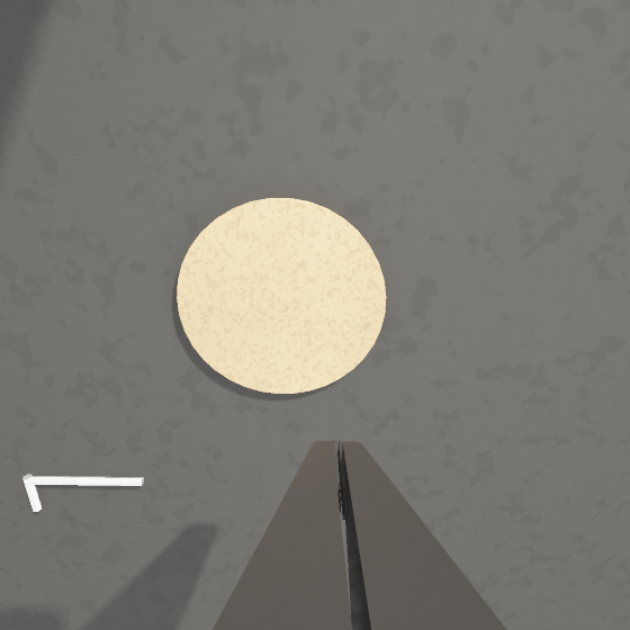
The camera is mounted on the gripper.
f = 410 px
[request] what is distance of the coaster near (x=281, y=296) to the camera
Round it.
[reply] 17 centimetres.
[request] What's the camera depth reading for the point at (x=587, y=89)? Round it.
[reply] 14 centimetres.
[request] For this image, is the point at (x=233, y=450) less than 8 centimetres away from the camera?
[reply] No.
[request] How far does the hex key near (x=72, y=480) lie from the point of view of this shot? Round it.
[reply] 20 centimetres.
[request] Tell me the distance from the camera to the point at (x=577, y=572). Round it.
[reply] 24 centimetres.
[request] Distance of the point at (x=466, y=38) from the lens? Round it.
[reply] 14 centimetres.
